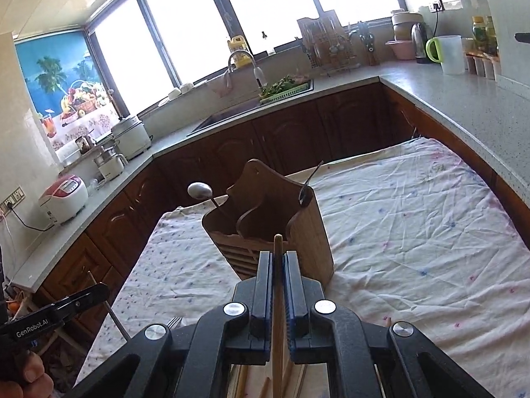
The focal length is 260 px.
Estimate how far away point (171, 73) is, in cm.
190.2
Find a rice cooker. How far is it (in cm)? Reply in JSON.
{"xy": [65, 196], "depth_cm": 99.9}
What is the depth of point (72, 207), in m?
1.050
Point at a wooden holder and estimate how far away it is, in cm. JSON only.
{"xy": [261, 207], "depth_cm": 32.4}
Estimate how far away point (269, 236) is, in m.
0.325
